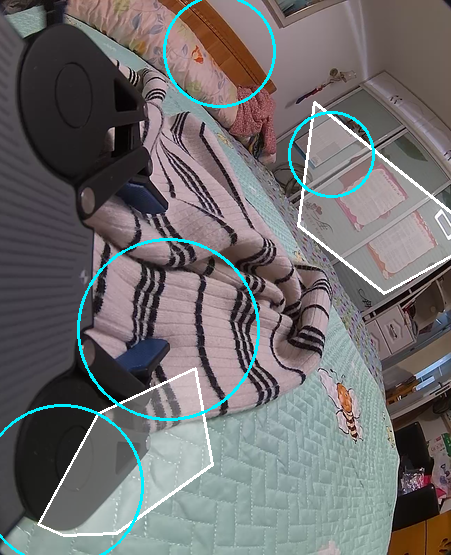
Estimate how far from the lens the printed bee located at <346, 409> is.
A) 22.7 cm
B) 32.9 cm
B
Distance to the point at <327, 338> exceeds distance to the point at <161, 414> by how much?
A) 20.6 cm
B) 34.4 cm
B
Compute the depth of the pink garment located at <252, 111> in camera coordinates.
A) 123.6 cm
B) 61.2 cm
A
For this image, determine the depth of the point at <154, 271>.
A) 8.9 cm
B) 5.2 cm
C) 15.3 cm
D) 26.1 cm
C
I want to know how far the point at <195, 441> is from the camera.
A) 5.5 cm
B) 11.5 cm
B
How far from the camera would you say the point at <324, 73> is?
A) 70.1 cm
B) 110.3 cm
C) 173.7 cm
C
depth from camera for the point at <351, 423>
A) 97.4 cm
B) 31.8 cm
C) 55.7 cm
B
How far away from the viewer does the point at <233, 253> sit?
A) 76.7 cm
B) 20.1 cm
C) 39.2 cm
B
